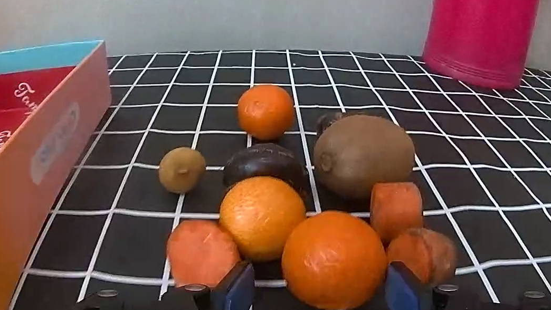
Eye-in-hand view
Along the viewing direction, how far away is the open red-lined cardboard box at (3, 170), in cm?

13.9 centimeters

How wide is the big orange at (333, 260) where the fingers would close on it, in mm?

41 millimeters

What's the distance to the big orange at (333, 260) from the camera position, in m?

0.146 meters

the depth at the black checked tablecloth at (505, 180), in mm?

267 millimeters

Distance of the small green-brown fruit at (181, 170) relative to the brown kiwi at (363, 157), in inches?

4.0 inches

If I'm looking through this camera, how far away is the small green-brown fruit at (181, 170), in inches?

8.2 inches

